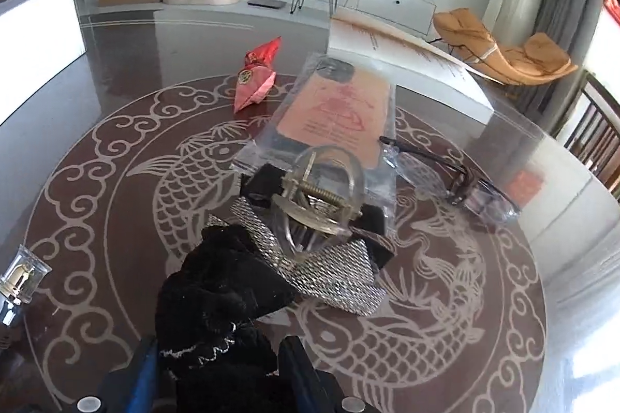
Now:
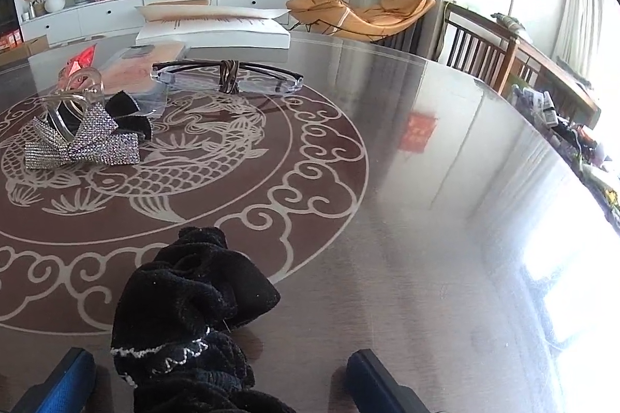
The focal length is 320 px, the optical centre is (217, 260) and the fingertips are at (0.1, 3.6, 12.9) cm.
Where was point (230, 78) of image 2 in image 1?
[462, 191]
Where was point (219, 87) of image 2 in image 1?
[446, 193]
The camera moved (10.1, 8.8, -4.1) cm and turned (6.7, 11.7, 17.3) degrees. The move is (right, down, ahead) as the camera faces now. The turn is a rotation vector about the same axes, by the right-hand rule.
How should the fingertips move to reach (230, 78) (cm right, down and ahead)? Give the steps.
Same point in image 1: (462, 191)
Lens distortion: too large to triangulate
Depth by eye: about 24.3 cm
Right of the camera: about 1.1 cm
Down from the camera: about -15.7 cm
Offset = (right, down, depth) - fingertips = (1.1, -15.7, 24.3) - (0.1, 3.6, 12.9) = (1.0, -19.3, 11.4) cm
Between the fingers? no
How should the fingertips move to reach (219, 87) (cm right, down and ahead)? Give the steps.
Same point in image 1: (446, 193)
Lens distortion: too large to triangulate
Depth by eye: about 25.3 cm
Right of the camera: about 0.2 cm
Down from the camera: about -15.3 cm
Offset = (right, down, depth) - fingertips = (0.2, -15.3, 25.3) - (0.1, 3.6, 12.9) = (0.1, -18.9, 12.4) cm
Between the fingers? no
